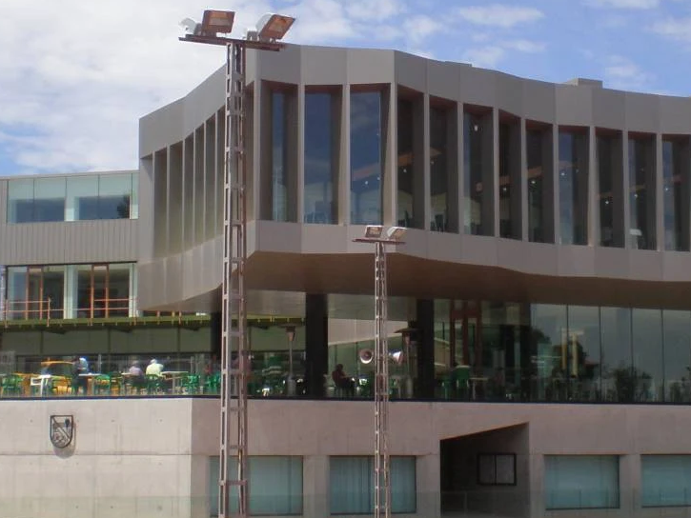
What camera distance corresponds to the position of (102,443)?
45747 millimetres

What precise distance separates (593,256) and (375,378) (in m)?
13.2

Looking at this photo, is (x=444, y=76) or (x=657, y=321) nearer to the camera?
(x=444, y=76)

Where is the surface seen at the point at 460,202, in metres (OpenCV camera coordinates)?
(4.07, -1.99, 47.33)

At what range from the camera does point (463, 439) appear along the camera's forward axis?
5543cm

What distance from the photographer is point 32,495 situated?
152 ft

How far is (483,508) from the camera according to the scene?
50.0m

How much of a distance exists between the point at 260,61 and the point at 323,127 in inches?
124

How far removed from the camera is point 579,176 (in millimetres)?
52178

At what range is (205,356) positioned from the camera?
156 feet

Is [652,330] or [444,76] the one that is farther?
[652,330]

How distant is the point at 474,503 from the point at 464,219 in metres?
10.9

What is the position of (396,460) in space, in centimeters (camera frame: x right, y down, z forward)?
(187, 731, 4855)

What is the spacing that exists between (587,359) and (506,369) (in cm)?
596

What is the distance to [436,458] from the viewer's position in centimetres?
4890

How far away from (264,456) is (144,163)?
15.3 m

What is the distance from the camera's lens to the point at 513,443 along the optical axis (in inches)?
2051

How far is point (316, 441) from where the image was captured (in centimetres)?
4649

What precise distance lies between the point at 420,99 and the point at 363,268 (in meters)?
6.21

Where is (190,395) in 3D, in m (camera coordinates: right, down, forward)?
(-5.21, 4.60, 45.14)
